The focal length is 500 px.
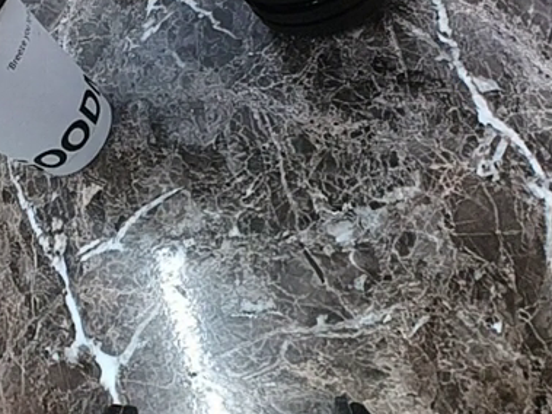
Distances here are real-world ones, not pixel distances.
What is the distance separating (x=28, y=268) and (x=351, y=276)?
0.19 m

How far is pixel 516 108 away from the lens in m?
0.21

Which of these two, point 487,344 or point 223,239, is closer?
point 487,344

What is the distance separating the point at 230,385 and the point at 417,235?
102mm

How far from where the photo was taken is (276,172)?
0.781 ft

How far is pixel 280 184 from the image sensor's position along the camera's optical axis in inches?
9.27

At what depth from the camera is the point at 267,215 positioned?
9.12 inches

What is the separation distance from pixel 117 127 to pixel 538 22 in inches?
9.61

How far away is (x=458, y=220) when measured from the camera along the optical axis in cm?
20.0

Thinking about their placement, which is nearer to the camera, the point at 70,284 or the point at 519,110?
the point at 519,110

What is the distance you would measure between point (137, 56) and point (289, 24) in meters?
0.12

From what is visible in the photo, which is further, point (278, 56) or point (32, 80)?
point (278, 56)

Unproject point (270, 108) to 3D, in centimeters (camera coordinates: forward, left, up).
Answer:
(25.3, 0.3, 5.0)

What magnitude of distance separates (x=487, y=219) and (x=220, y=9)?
20.3cm

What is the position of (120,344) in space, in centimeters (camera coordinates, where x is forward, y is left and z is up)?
(23.4, 7.6, -6.9)

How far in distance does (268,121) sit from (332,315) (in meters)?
0.10

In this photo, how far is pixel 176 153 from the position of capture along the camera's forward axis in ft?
0.87

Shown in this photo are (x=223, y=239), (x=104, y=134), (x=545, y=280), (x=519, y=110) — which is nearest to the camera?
(x=545, y=280)

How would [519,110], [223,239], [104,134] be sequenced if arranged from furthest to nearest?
[104,134], [223,239], [519,110]

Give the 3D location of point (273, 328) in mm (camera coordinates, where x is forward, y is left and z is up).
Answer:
(211, 1, -52)

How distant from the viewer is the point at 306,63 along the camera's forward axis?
255 millimetres

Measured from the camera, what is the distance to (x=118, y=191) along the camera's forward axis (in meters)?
0.27

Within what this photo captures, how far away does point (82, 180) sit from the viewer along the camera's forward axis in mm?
283
